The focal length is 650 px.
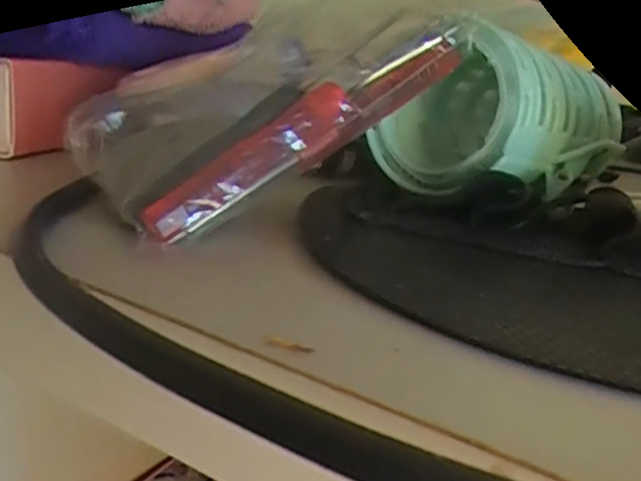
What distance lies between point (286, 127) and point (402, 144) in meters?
0.056

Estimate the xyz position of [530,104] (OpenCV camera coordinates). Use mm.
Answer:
(49, -32, 151)

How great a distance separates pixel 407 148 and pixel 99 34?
0.096 metres

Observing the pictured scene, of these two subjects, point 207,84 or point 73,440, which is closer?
point 207,84

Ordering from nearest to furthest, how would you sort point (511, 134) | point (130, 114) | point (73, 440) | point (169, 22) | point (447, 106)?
1. point (511, 134)
2. point (130, 114)
3. point (447, 106)
4. point (169, 22)
5. point (73, 440)

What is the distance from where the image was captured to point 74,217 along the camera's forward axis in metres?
0.145

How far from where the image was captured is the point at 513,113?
14.9 cm

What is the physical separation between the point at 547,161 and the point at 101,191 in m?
0.113

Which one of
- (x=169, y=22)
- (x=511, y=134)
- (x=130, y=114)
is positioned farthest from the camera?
(x=169, y=22)

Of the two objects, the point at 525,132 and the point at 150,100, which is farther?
the point at 150,100

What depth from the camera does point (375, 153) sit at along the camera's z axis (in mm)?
173

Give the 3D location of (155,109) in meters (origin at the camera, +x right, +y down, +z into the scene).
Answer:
(-0.045, -0.036, 0.178)

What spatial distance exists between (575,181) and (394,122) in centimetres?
5.0

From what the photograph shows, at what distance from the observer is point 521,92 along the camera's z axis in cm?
14.8

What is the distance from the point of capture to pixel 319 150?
0.461 ft

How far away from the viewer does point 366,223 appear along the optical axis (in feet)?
0.492

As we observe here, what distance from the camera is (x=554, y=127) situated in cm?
16.5

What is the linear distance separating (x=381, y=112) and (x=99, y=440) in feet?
1.209

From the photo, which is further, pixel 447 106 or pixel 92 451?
pixel 92 451

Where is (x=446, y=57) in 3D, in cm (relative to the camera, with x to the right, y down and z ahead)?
(2.9, -4.2, 14.9)

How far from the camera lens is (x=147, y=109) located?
17.5 centimetres

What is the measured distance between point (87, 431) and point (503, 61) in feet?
1.220

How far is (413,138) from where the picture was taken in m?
0.183
